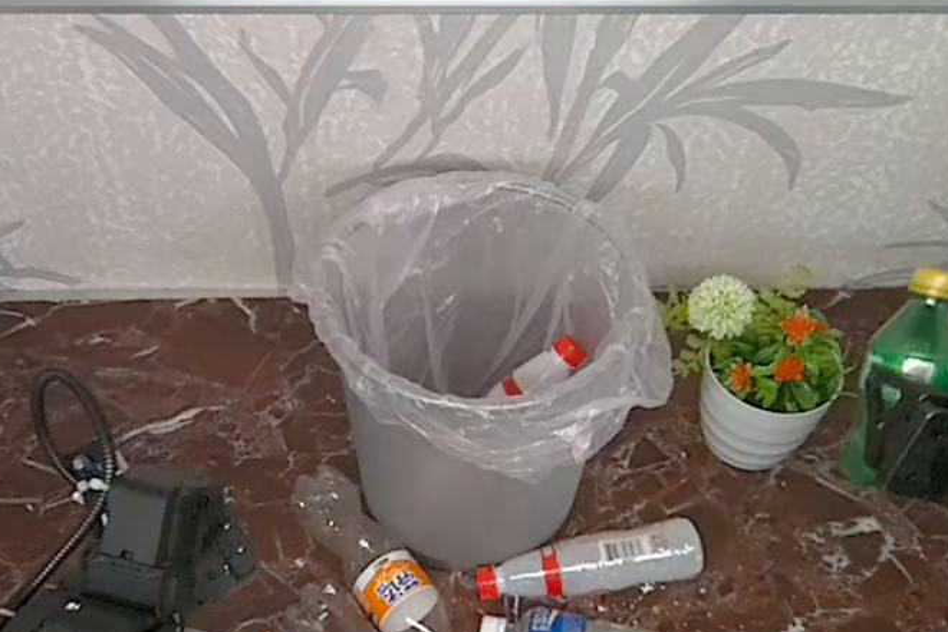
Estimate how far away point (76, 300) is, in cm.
124.4
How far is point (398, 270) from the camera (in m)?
0.951
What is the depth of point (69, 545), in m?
0.667
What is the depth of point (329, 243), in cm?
88.2
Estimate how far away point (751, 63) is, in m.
1.049
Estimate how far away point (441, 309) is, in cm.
102.4
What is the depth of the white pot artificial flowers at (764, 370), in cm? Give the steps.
Actual size ≈ 20.5 cm
Endpoints: (731, 274), (796, 466)
Apparent size = √((796 - 731)² + (466 - 274)²) = 203 px
Focal length ≈ 1060 px
Distance = focal length × actual size / apparent size = 1060 × 20.5 / 203 = 107.0 cm
